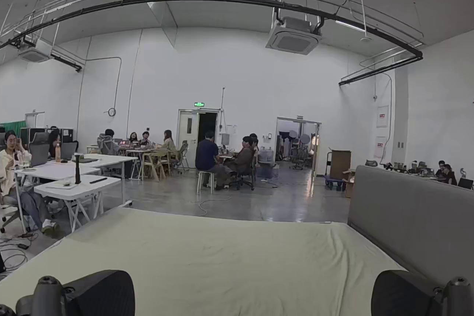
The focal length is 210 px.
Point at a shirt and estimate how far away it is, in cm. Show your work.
Location: (207, 151)
Edge pixels: (202, 170), (210, 140)
Span in pixels = sqrt((210 - 202)**2 + (170 - 140)**2) = 31 px
Actual span ~ 62.5 cm
Distance = focal length * actual span / span in pixels = 210 * 62.5 / 31 = 423.4 cm
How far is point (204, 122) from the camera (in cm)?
706.8
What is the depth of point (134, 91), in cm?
661.4
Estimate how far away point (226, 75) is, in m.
6.901
